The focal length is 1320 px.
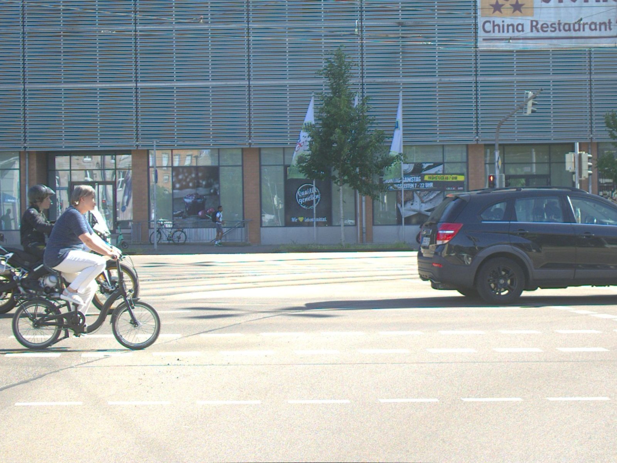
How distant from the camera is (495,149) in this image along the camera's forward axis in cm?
6277

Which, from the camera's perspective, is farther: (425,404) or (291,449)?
(425,404)

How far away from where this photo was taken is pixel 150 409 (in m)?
9.84

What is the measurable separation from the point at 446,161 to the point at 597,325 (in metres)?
46.8

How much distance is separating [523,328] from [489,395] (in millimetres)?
5397

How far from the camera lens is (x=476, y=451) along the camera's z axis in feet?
27.4

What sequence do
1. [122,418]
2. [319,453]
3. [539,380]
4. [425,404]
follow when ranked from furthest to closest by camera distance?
[539,380] > [425,404] > [122,418] > [319,453]

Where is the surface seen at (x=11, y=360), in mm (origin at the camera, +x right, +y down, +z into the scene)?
(-2854, 1232, 12731)

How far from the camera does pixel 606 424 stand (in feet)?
31.2

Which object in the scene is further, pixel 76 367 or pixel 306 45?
pixel 306 45

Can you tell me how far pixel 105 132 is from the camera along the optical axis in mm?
63000

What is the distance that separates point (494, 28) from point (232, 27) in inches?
486

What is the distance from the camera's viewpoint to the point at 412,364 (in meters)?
12.6

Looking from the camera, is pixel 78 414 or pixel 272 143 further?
pixel 272 143

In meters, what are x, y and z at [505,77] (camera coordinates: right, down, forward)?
(9.28, -7.18, 62.10)

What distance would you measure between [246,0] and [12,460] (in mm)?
56090

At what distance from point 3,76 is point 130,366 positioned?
5307 centimetres

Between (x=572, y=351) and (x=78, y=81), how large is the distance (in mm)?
51808

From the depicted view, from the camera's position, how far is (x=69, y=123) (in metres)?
62.9

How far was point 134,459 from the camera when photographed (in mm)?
8041

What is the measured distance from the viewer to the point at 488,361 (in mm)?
12718

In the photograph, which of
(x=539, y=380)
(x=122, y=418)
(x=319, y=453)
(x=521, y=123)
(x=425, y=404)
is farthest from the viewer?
(x=521, y=123)

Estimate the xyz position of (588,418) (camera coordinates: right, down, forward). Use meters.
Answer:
(2.07, 1.37, 9.77)
